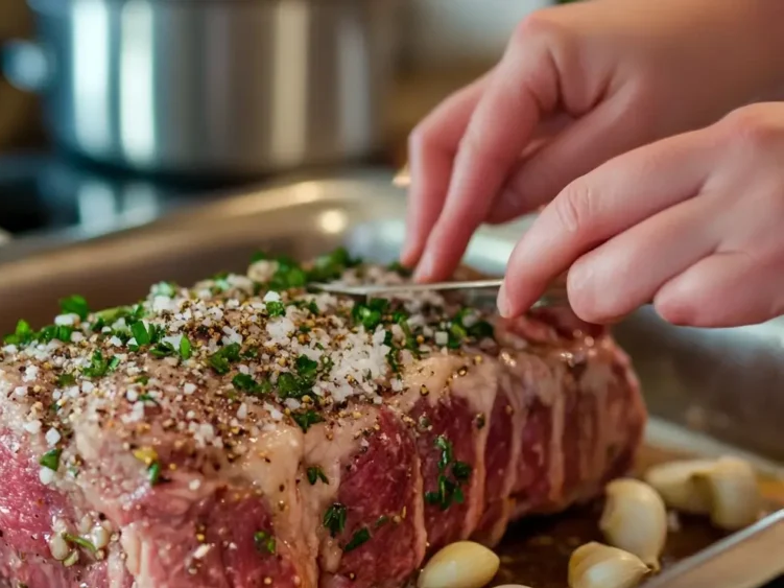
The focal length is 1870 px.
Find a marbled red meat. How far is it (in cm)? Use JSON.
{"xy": [259, 453], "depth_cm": 53.4}
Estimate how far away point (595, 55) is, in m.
0.618
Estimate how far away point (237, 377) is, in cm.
55.4
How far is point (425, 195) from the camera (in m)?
0.649
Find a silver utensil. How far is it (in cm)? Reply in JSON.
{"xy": [418, 288], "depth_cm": 61.5}
